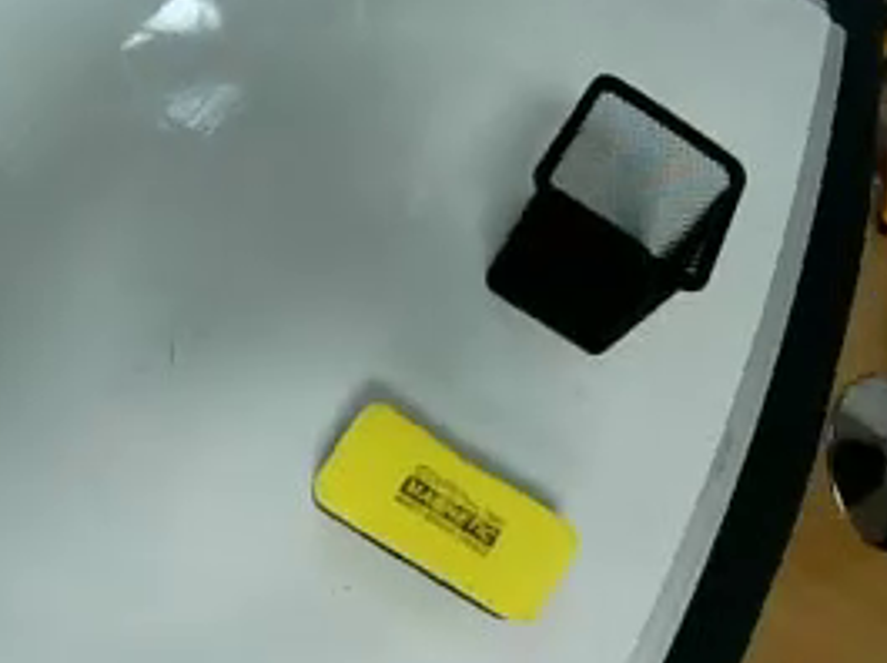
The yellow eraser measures 1.9 inches across.
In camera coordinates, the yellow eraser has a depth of 11.4 inches.
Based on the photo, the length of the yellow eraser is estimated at 4.3 inches.
